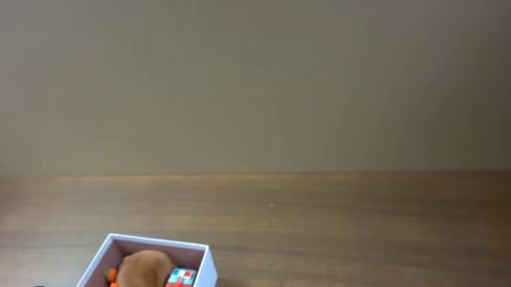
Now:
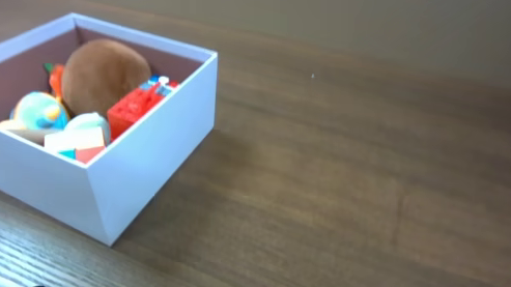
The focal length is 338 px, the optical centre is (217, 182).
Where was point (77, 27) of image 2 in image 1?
[114, 240]
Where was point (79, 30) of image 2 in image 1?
[116, 242]
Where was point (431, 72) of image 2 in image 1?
[352, 171]
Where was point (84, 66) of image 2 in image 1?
[132, 277]
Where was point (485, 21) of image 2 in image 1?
[372, 139]
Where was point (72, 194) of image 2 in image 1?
out of view
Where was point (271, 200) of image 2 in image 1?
out of view
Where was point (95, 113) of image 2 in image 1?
out of view
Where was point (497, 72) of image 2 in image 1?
[394, 162]
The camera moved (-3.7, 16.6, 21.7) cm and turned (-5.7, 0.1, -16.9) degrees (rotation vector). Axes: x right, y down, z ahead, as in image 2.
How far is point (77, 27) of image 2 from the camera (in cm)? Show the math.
In image 1: (114, 240)
Lens distortion: small
Without the rotation = (114, 240) rotated by (5.7, -0.1, 16.9) degrees = (107, 174)
Shift in y = 174 - 27 = 147 px
Pixels from centre = 174 - 182 = -8 px
Depth = (focal length * move down - pixels from centre * move ahead) / shift = (338 * 16.6 - (-8) * 21.7) / 147 = (5610.8 - (-173.6)) / 147 = 5784.4 / 147 = 39.3 cm
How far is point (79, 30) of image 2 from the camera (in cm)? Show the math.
In image 1: (116, 242)
Lens distortion: small
Without the rotation = (116, 242) rotated by (5.7, -0.1, 16.9) degrees = (108, 177)
Shift in y = 177 - 30 = 147 px
Pixels from centre = 177 - 182 = -5 px
Depth = (focal length * move down - pixels from centre * move ahead) / shift = (338 * 16.6 - (-5) * 21.7) / 147 = (5610.8 - (-108.5)) / 147 = 5719.3 / 147 = 38.9 cm
